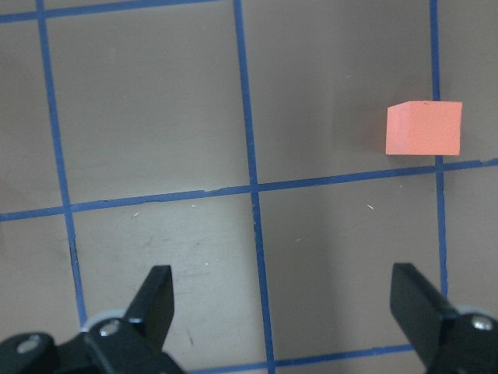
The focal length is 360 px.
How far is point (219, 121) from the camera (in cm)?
45.5
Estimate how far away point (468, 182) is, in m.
0.47
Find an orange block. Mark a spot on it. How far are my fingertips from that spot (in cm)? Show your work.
Where the fingertips would meet: at (281, 274), depth ≈ 15.9 cm
Orange block: at (422, 128), depth ≈ 40.1 cm
Forward = object depth − fingertip depth = 40.1 − 15.9 = 24.2 cm
Right of the fingertips ≈ 17.3 cm
Down from the fingertips ≈ -10.2 cm
Straight-line distance = √(forward² + right² + down²) = √(24.2² + 17.3² + (-10.2)²) = 31.4 cm
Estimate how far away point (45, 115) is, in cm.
45.0
